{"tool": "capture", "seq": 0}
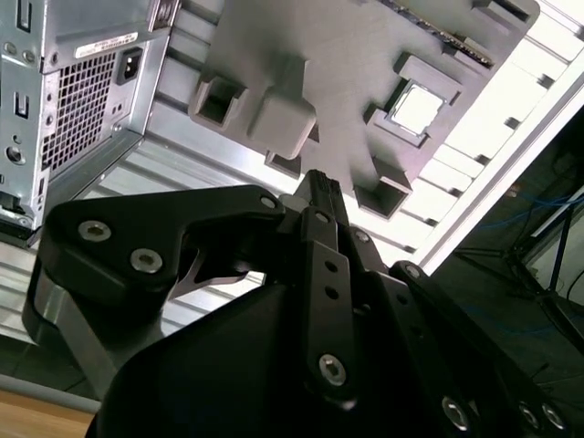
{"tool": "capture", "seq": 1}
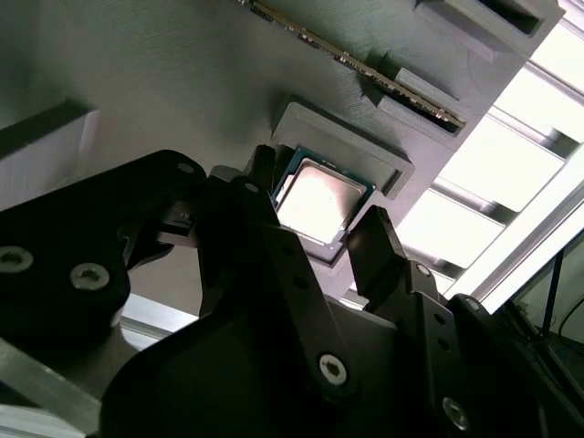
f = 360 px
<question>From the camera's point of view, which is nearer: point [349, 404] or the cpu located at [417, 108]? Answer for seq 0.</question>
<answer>point [349, 404]</answer>
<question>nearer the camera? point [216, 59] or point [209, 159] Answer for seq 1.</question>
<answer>point [216, 59]</answer>
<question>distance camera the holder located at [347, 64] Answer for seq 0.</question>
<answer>29.6 centimetres</answer>
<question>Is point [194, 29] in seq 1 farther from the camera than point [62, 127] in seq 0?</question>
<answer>no</answer>
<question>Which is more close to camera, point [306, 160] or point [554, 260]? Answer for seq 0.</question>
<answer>point [306, 160]</answer>
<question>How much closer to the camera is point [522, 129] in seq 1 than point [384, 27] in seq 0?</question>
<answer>12.3 centimetres</answer>
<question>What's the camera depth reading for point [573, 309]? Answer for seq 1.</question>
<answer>120.1 centimetres</answer>
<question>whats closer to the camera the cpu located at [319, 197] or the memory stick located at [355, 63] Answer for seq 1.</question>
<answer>the memory stick</answer>
